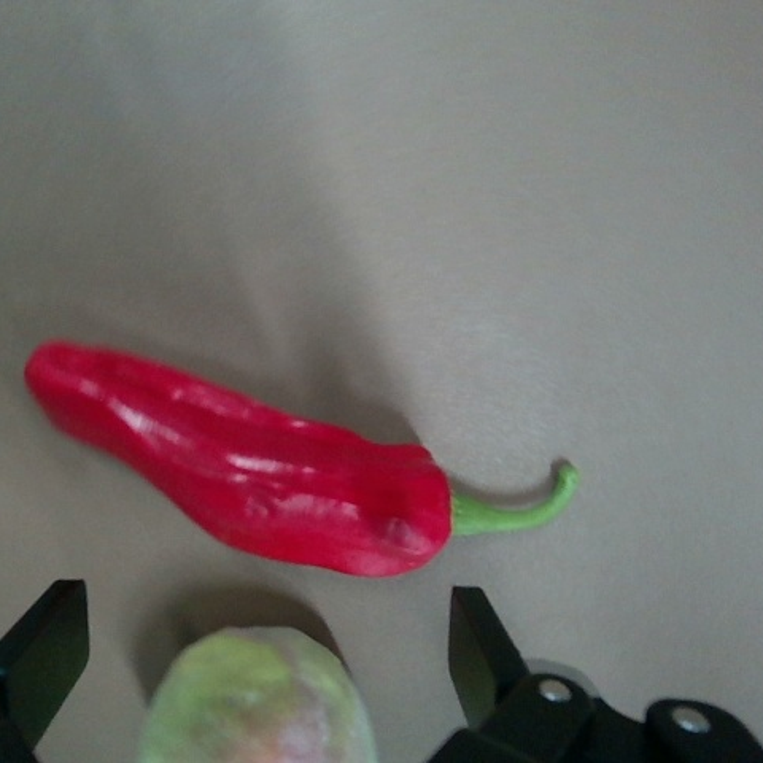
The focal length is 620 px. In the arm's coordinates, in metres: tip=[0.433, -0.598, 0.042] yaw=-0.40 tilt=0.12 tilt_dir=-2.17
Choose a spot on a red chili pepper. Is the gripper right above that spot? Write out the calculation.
Red chili pepper: at (288, 488)
Going straight down, the gripper lands at: (277, 573)
Error right in the picture: about 0.006 m
Error up in the picture: about 0.031 m
Picture right, in the arm's axes = (cos(yaw), sin(yaw)) = (cos(-0.40), sin(-0.40)) = (0.921, -0.389)
Picture up, in the arm's axes = (-sin(yaw), cos(yaw)) = (0.389, 0.921)
Move = error right * picture right + error up * picture up = 0.006 * (0.921, -0.389) + 0.031 * (0.389, 0.921) = (0.018, 0.026) m
New position = tip + move = (0.433, -0.598) + (0.018, 0.026) = (0.451, -0.572) m
Length of the move = sqrt(0.018^2 + 0.026^2) = 0.032 m
Lined up (within 0.02 m)? 0.032 >= 0.02, so no
